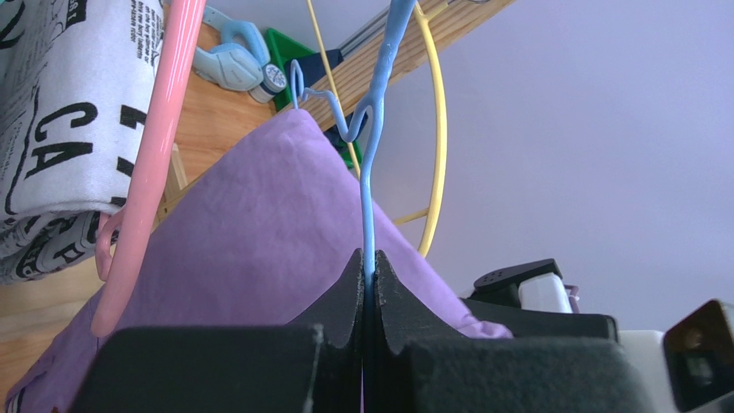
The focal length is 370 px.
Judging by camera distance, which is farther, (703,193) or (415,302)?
(703,193)

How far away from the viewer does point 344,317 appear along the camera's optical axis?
8.3 cm

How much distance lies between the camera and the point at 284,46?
1.008 m

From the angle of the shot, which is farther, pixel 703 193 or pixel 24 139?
pixel 703 193

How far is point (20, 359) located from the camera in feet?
1.304

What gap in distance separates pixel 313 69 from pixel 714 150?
868 mm

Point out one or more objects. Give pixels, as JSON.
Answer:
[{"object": "blue hanger", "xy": [366, 183]}]

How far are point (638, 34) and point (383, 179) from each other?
0.657 metres

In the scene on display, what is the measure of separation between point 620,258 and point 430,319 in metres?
0.859

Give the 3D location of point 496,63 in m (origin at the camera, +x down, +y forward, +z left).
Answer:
(-0.355, 0.896, -0.302)

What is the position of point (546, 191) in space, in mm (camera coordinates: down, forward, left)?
(-42, 844, -398)

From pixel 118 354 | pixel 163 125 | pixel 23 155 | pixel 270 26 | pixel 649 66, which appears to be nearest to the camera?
pixel 118 354

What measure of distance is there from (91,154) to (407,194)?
88.2 cm

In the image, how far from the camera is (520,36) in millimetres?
865

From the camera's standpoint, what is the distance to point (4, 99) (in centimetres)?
24.4

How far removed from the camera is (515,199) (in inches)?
34.61

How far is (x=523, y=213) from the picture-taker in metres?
0.870

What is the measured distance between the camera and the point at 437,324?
0.256 feet
